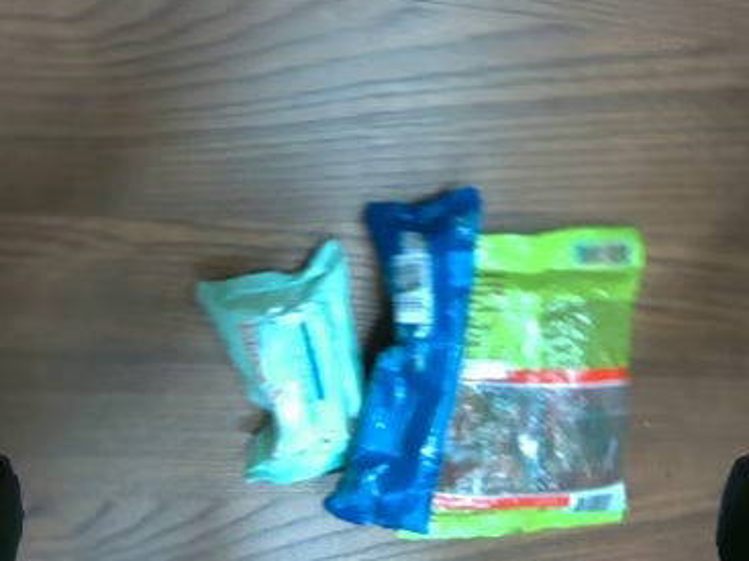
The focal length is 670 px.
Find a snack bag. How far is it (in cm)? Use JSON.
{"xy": [282, 315], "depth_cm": 33.2}
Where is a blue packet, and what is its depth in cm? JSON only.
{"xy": [423, 233], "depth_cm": 34.0}
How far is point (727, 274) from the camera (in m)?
0.41
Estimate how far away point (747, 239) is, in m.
0.41
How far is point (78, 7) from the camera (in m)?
0.32
